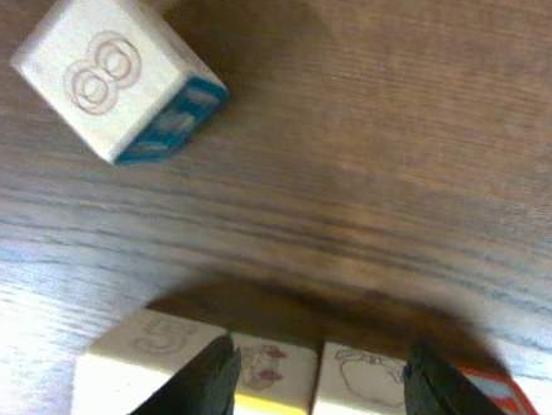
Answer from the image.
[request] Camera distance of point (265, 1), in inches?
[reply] 4.5 inches
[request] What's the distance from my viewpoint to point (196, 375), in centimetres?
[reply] 7.5 centimetres
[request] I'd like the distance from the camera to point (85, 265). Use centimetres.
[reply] 13.8 centimetres
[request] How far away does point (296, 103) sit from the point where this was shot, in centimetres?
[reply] 11.8 centimetres
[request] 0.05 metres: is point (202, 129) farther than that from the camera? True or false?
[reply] true
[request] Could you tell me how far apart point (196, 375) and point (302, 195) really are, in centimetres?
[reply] 6.1 centimetres
